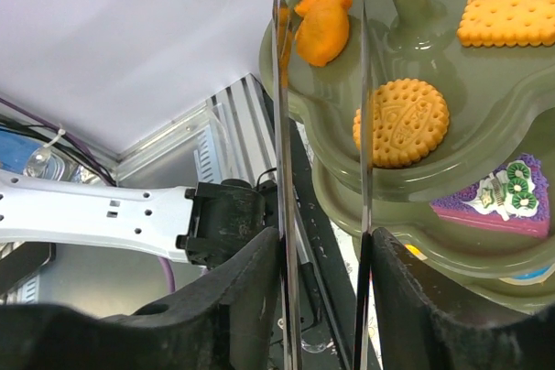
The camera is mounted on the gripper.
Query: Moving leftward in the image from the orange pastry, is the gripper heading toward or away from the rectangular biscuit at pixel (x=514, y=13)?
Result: away from
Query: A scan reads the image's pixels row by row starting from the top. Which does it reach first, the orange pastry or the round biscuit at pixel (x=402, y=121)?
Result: the orange pastry
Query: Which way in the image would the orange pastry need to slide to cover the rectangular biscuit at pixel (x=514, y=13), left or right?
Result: right
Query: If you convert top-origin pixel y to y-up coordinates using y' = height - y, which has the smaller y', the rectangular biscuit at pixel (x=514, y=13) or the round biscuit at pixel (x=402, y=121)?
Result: the round biscuit
